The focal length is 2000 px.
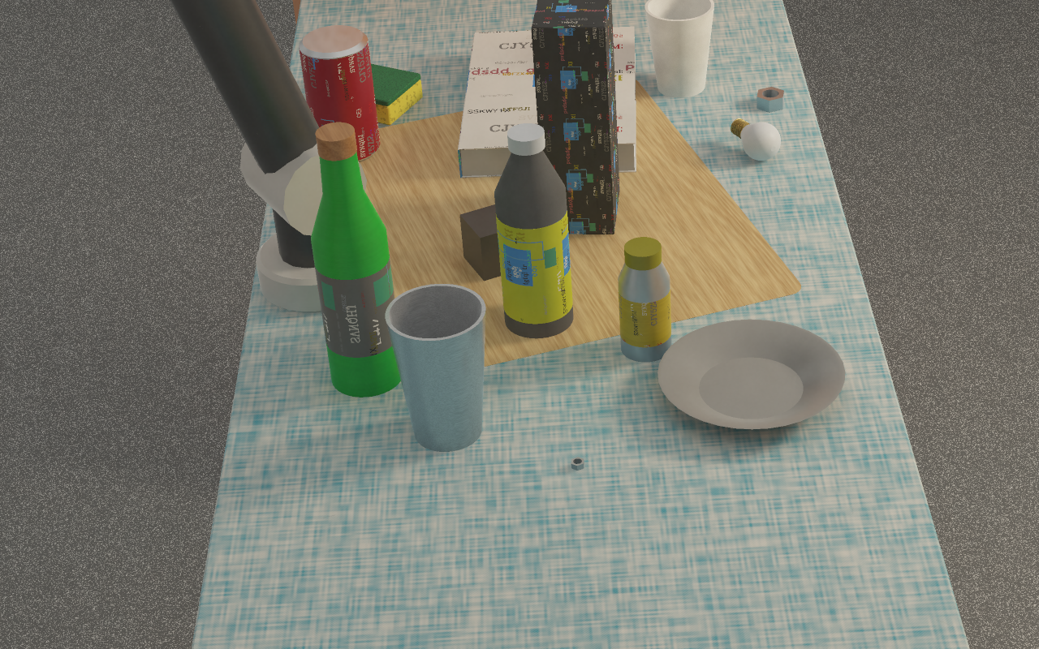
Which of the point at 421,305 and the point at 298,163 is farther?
the point at 298,163

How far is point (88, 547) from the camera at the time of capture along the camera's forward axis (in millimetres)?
2702

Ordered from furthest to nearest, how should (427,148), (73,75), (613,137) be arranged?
(73,75) → (427,148) → (613,137)

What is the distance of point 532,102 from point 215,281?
1.368 m

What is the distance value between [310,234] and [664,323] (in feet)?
1.022

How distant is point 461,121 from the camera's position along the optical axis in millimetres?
2011

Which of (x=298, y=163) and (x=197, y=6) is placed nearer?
(x=197, y=6)

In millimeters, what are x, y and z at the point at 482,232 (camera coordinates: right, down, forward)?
(-32, -80, 1749)

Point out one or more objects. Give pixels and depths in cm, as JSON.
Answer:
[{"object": "nut", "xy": [770, 99], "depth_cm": 197.9}, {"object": "bulb", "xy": [757, 139], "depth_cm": 188.5}]

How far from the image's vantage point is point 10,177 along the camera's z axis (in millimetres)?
3556

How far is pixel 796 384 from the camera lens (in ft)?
5.272

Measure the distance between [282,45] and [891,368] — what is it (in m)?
1.545

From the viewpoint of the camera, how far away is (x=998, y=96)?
3.566 metres

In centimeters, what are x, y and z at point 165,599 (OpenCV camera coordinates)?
(-46.1, 35.8, 260.6)

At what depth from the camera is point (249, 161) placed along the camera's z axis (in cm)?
171.6

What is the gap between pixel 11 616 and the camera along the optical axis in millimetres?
2598

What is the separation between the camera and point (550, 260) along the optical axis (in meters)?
1.649

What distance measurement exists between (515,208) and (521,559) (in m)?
0.310
